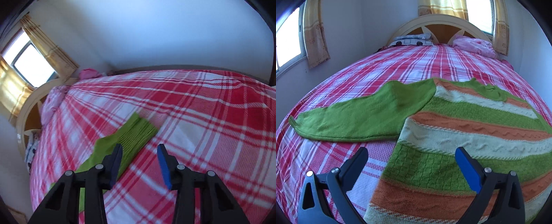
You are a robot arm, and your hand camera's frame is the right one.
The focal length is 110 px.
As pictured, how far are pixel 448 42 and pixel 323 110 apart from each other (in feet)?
5.497

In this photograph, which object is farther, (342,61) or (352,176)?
(342,61)

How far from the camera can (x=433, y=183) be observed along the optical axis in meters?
0.092

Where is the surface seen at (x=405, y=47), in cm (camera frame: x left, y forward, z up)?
(5.1, 95.6, 75.1)

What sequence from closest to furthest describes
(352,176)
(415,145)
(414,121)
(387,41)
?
(352,176) < (415,145) < (414,121) < (387,41)

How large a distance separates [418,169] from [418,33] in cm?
173.8

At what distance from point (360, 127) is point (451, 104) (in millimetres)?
162

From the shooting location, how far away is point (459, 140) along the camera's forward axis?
127 millimetres

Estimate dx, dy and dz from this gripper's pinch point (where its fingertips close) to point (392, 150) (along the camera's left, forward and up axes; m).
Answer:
(0.023, 0.001, -0.007)

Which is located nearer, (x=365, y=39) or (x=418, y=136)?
(x=418, y=136)

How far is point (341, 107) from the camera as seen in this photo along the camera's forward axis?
0.211m

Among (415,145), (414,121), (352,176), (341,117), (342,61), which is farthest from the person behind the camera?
(342,61)

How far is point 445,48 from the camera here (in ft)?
3.079

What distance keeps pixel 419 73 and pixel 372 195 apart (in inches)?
13.11

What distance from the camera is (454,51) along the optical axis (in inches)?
29.32

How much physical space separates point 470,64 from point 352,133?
1.897 feet

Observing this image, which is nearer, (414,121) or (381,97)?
(414,121)

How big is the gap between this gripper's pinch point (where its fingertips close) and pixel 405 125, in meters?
0.026

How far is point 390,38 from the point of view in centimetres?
137.2

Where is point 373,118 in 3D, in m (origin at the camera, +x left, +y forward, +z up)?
(0.062, 0.171, -0.001)

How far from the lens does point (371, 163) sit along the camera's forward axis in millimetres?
117

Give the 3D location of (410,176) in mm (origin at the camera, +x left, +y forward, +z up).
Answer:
(0, 99, -62)

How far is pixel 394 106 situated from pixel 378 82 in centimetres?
16.2

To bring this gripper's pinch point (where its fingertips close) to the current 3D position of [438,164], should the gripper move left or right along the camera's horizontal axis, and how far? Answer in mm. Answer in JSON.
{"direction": "right", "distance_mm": 31}

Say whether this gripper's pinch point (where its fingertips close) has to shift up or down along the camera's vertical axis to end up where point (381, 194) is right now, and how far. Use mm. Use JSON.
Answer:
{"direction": "down", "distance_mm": 42}

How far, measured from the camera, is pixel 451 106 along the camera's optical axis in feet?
0.592

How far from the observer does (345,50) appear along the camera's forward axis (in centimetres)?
113.4
